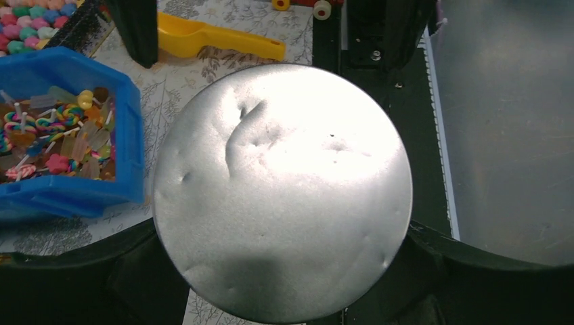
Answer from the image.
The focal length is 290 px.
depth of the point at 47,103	0.329 m
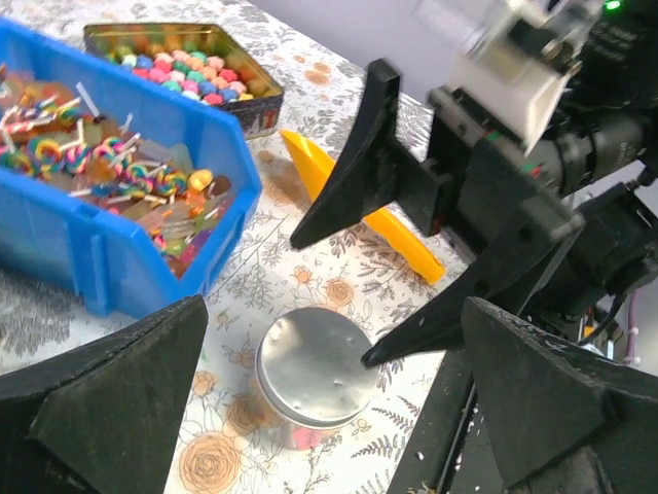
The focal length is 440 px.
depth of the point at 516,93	0.184 m
